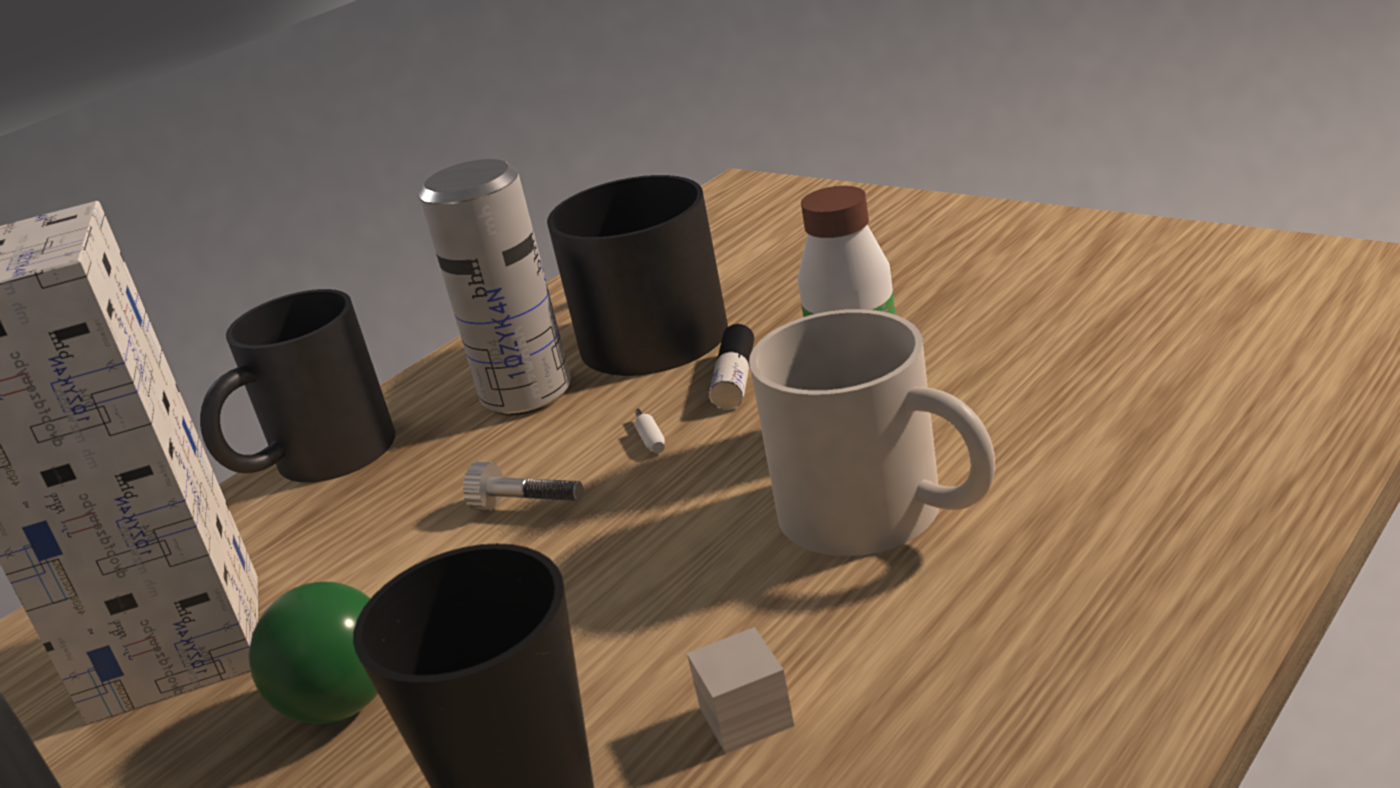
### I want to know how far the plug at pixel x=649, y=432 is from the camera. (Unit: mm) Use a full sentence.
Seen from the camera, the plug at pixel x=649, y=432 lies at a depth of 691 millimetres.

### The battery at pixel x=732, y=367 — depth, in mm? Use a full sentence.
The depth of the battery at pixel x=732, y=367 is 719 millimetres.

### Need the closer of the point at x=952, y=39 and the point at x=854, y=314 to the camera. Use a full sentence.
Comparing how far the point at x=952, y=39 and the point at x=854, y=314 are from the camera, the nearer is the point at x=854, y=314.

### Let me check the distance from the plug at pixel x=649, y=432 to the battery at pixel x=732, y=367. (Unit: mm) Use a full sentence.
The segment joining the plug at pixel x=649, y=432 and the battery at pixel x=732, y=367 has a length of 62 millimetres.

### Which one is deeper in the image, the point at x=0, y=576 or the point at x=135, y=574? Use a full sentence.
Looking at the point at x=135, y=574 and the point at x=0, y=576, the one further back is the point at x=0, y=576.

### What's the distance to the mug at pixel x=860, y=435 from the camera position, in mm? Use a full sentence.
Relative to the camera, the mug at pixel x=860, y=435 sits at a depth of 558 millimetres.

